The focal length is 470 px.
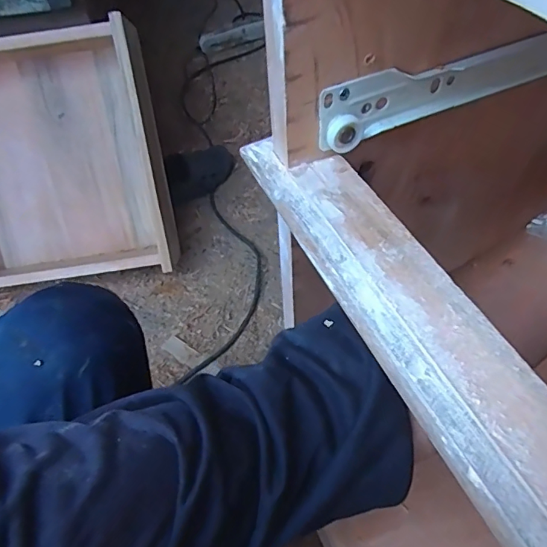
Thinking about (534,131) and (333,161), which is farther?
(534,131)

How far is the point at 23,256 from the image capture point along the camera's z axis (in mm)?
901

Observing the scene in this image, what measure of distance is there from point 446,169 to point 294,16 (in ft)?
0.526

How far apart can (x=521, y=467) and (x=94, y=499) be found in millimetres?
144

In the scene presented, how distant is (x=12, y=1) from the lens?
2.211 ft

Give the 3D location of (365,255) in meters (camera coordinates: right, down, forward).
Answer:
(0.040, -0.008, 0.202)

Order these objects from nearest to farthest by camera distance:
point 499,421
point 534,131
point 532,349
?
point 499,421, point 532,349, point 534,131

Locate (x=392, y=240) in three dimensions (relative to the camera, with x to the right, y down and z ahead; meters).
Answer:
(0.052, -0.015, 0.207)

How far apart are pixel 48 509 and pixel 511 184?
33.8 centimetres

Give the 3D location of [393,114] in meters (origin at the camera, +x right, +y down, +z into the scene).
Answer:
(0.061, -0.081, 0.237)

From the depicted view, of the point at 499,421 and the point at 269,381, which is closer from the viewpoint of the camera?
the point at 499,421

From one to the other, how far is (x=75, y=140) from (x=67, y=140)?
1.6 cm

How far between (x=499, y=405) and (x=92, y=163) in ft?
2.767

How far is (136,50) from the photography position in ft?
2.368

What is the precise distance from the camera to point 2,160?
0.830 meters

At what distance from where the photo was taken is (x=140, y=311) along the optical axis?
0.856 metres

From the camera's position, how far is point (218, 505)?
0.655 feet

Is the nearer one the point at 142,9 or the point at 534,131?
the point at 534,131

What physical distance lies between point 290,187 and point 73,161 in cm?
75.5

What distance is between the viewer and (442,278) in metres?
0.194

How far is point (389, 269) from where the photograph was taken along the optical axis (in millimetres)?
197

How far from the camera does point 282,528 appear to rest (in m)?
0.228

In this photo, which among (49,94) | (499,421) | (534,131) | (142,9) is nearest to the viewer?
(499,421)
